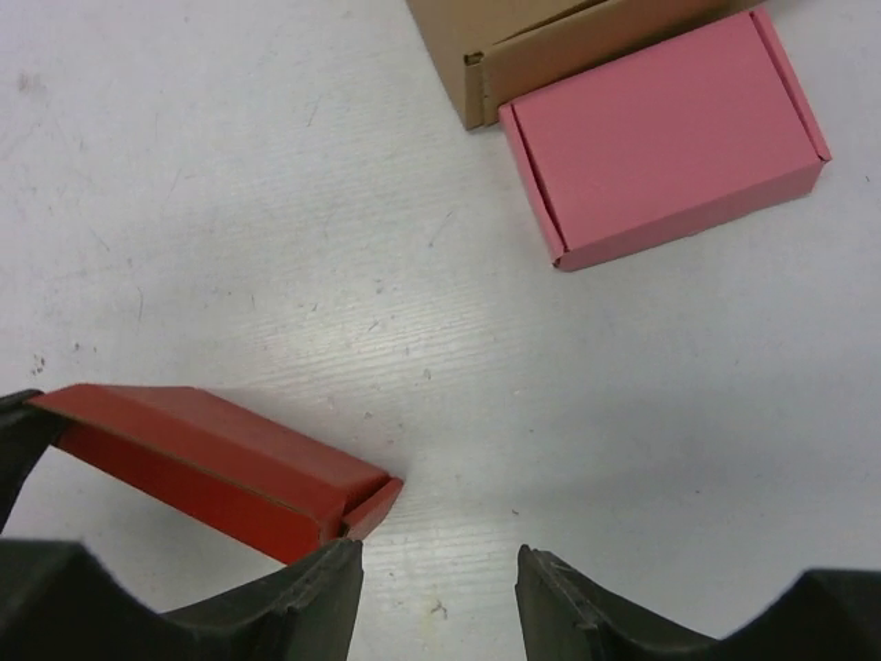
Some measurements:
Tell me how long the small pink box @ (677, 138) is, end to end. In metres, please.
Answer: 0.122 m
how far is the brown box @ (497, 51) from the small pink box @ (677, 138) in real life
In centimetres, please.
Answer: 8.7 cm
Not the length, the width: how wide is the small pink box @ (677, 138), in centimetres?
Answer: 8.4 cm
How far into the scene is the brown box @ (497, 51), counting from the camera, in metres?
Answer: 0.217 m
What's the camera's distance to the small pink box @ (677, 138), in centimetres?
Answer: 23.4 cm
